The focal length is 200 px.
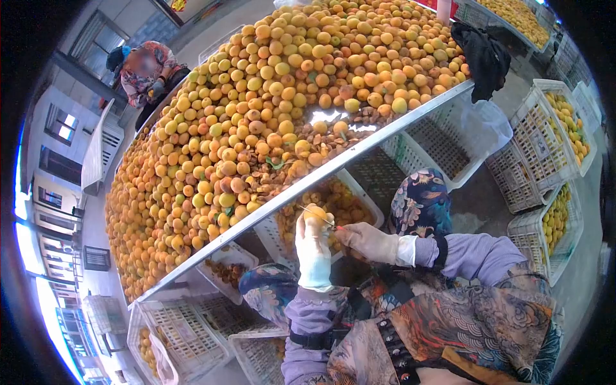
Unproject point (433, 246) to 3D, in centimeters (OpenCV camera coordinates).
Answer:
(20.1, 8.4, 28.7)

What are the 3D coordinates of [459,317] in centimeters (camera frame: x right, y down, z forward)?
(19.4, 16.3, 17.5)

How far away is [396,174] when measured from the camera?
0.834 metres

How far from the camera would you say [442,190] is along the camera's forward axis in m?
0.358

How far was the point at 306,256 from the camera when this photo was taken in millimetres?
341

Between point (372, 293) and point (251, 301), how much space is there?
0.273 meters

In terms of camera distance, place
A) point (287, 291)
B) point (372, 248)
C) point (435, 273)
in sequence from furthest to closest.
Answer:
point (287, 291) → point (435, 273) → point (372, 248)

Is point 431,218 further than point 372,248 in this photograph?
Yes

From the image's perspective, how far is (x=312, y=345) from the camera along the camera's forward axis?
0.289 metres

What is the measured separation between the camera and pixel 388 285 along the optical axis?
14.63 inches

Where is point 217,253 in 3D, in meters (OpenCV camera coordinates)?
(-0.548, 0.314, 0.962)

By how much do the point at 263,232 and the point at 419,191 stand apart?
512mm

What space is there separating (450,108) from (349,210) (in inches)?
25.46

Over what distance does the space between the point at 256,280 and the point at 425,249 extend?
36.3 cm

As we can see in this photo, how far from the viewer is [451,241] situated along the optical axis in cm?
28.3

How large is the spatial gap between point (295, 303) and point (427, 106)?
0.540 m

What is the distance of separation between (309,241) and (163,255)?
57.0 cm

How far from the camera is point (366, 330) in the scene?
25.2 centimetres

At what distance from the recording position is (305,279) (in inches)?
13.07

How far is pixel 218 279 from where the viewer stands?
87.6 centimetres

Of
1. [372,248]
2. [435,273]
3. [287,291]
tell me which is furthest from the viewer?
[287,291]

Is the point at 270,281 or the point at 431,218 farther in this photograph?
the point at 270,281

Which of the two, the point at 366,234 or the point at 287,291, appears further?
the point at 287,291
